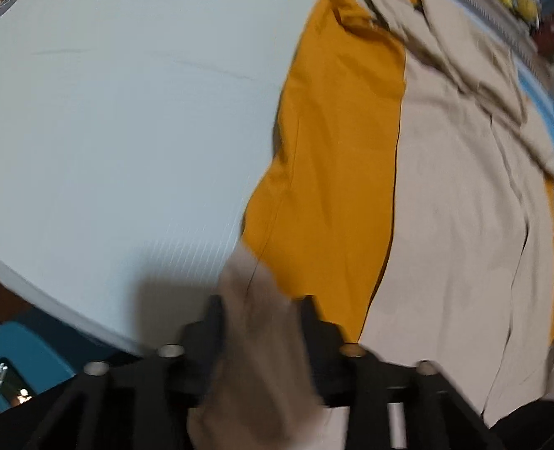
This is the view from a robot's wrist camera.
1. Could you estimate how far the pale mint bed sheet near (96, 129) is from the camera (millimeters)? A rough figure will do. Leave out the unit.
141
2. For this image, is the large beige garment near (449, 212) less than 350 millimetres away from the camera? Yes or no?
Yes
3. Pick the nearer of the spot at pixel (447, 253) and the spot at pixel (88, 167).
spot at pixel (88, 167)
4. How far into the scene is the spot at pixel (190, 387), counting from the camera (millimeters)? A rough figure will do. Leave out the unit.
60
5. What is the distance between the spot at pixel (88, 167) and the large beige garment near (449, 212), measured point to point (millimeters)? A rough figure will do. Leave out the unit.
266
6. distance from camera to the spot at pixel (129, 334) (millimeters)? A rough figure will do. Leave out the unit.
122
